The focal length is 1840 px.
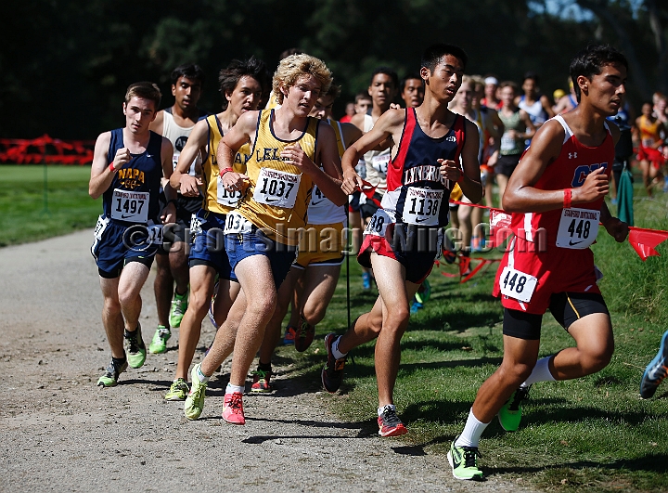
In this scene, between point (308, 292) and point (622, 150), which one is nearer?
point (308, 292)

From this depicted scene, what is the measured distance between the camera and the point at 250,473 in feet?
29.7

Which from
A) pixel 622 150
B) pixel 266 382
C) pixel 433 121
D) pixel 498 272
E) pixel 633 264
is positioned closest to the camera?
pixel 498 272

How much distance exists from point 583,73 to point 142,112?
497 centimetres

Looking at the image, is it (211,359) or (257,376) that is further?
(257,376)

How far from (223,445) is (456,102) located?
11749 mm

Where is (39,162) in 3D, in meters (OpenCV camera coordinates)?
(-12.13, -3.48, 75.56)

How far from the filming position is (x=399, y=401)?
1190 cm

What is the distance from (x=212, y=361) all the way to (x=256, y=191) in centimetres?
106

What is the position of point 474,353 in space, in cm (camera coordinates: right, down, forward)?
(112, 85, 1466)

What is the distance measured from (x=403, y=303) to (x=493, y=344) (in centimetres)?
470

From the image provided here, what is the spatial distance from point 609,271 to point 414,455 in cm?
863

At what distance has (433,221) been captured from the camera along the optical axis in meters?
11.1

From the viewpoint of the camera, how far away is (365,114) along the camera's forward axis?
1866 centimetres

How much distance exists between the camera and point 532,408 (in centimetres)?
1127

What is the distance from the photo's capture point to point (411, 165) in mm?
10953

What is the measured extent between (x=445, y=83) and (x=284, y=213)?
4.08 ft

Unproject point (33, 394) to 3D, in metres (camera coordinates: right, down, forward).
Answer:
(-2.03, 1.00, 12.43)

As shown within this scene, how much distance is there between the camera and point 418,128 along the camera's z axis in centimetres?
1090

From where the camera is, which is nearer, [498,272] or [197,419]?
[498,272]

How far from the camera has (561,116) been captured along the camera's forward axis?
8781 millimetres

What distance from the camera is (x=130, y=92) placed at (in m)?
13.2

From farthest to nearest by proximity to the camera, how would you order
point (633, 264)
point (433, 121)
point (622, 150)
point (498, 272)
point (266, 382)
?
point (622, 150) → point (633, 264) → point (266, 382) → point (433, 121) → point (498, 272)
